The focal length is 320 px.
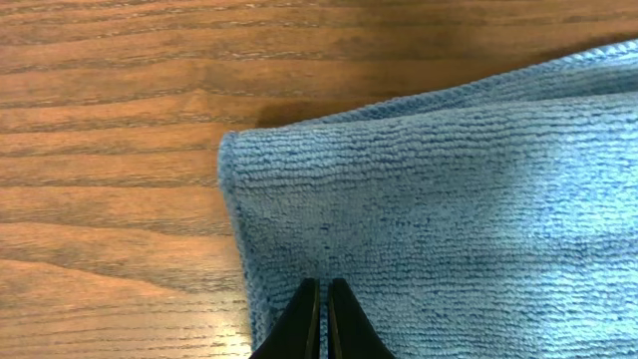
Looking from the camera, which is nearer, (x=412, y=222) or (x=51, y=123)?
(x=412, y=222)

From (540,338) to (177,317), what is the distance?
0.372ft

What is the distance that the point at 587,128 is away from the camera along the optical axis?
8.3 centimetres

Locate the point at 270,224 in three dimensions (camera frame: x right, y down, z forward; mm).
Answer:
(-15, 13, 94)

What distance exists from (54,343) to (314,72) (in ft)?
0.43

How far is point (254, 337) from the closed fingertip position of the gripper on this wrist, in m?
0.03

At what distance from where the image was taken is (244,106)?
0.361 feet

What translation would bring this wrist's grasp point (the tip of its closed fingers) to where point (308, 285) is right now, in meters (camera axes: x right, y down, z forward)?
(-0.003, -0.006, -0.010)

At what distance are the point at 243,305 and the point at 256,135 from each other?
5.9 cm

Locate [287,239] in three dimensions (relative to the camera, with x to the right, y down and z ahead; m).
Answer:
(-0.010, 0.017, 0.095)

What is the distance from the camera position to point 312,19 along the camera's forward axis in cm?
10.9

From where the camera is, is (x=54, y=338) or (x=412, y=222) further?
(x=54, y=338)

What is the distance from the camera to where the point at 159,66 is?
0.368 feet

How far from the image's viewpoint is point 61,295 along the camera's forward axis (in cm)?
11.4

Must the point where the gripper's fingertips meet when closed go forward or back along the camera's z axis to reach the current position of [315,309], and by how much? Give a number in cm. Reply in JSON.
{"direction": "back", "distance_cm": 1.9}

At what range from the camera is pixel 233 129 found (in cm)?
11.0

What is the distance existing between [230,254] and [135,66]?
0.07 metres

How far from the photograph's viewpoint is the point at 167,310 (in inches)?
4.40

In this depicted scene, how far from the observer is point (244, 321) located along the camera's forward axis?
0.361ft

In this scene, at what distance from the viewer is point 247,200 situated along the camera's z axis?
0.09m

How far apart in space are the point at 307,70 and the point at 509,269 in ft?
0.28

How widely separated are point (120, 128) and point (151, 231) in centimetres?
3.8

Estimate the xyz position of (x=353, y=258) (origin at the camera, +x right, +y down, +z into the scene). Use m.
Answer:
(0.009, 0.023, 0.095)

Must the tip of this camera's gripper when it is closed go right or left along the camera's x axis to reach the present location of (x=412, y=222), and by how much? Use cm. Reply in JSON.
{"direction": "right", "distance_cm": 2.7}
